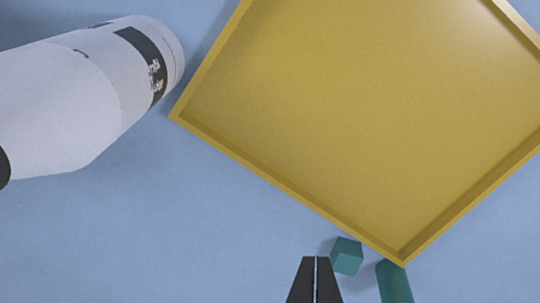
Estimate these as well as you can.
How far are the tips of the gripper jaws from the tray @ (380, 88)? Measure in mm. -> About 162 millimetres
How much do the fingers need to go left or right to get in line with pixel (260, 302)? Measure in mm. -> 60 millimetres left
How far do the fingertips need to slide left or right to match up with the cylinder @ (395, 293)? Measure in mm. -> 65 millimetres right
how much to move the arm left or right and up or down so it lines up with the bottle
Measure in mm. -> 104 millimetres left, 62 millimetres up
